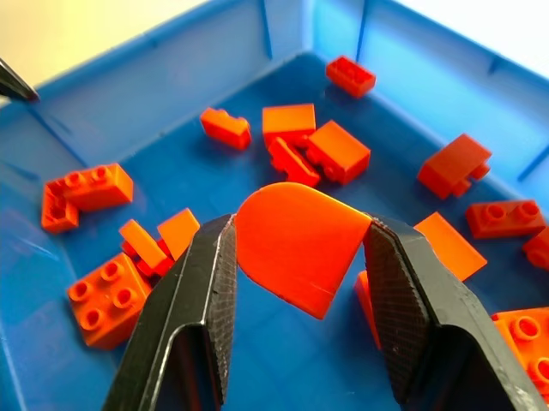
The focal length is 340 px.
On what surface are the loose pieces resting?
The bottom of a blue plastic bin.
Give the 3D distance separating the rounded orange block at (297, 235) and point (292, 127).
roughly 11.2 cm
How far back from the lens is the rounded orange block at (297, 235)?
Looks like 9.7 cm.
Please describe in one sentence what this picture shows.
A dark two-fingered gripper holds an orange piece with a rounded edge above a container in which similarly coloured toy building bricks are scattered.
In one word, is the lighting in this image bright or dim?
Bright
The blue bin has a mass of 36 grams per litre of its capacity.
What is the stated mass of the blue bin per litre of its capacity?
The stated mass is 36 grams per litre of capacity.
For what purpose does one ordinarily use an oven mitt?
An oven mitt is used to protect the hand when handling hot cookware.
